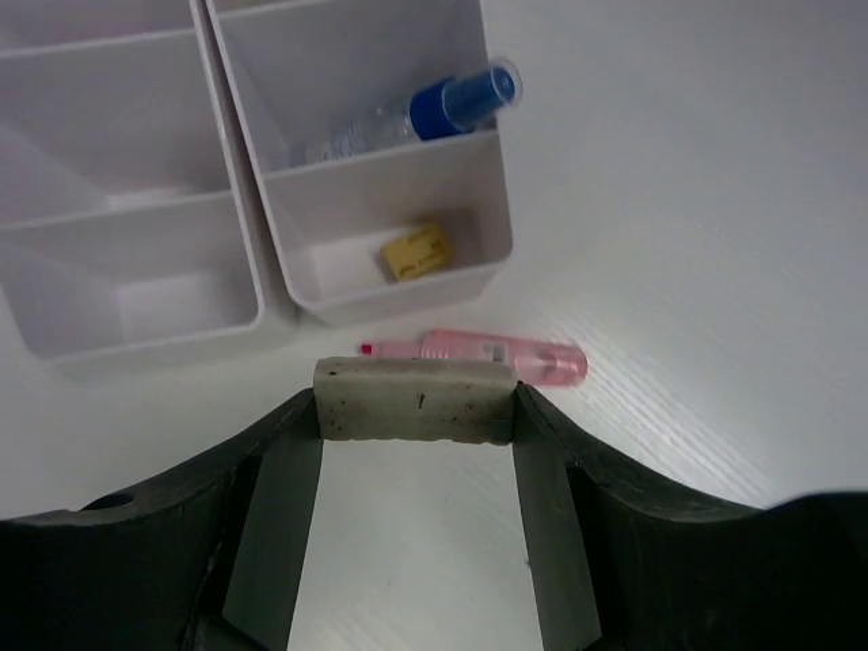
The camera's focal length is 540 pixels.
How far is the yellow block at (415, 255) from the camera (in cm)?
27.9
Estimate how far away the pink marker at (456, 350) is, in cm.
28.2
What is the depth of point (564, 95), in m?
0.308
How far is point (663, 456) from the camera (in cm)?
28.3
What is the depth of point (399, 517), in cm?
27.1
